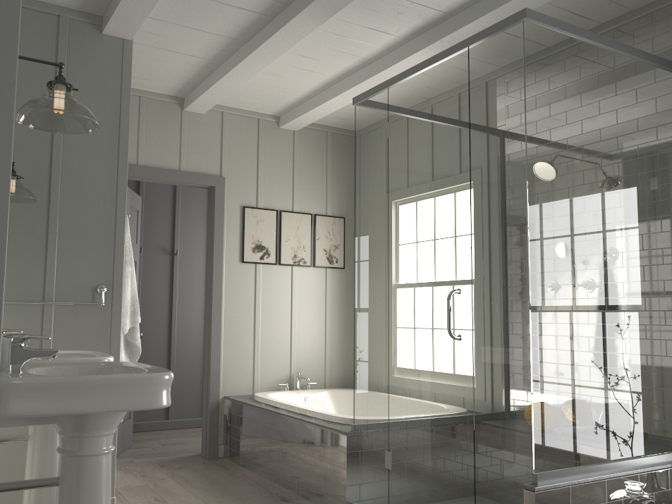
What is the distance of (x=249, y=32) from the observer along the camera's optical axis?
147 inches

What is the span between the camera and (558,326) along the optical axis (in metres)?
2.59

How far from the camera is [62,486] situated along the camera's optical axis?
194cm

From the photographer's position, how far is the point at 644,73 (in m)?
3.08

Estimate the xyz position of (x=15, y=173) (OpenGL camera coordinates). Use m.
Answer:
(-1.56, 0.39, -2.94)

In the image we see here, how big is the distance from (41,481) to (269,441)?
7.59 feet

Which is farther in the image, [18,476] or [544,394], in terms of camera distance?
[18,476]

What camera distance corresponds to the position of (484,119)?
278 centimetres

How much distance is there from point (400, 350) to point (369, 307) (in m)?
0.34

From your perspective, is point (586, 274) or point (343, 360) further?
point (343, 360)

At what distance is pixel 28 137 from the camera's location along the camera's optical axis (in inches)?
127

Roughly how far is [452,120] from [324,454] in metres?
1.97

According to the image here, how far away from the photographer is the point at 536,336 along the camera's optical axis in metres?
2.51

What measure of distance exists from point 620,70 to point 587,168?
555 millimetres

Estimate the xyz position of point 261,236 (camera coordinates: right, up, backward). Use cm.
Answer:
(-61, 13, -509)

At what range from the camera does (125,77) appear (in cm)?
355

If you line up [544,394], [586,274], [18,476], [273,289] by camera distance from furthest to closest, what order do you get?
[273,289], [18,476], [586,274], [544,394]

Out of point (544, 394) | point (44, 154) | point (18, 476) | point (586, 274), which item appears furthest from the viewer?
point (44, 154)

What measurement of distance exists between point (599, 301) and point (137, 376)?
6.39 ft

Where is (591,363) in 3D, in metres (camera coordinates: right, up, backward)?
(1.07, -0.47, -2.68)

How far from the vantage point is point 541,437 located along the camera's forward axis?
8.14 ft

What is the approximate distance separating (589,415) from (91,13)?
3.27 meters

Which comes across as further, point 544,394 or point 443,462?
point 443,462
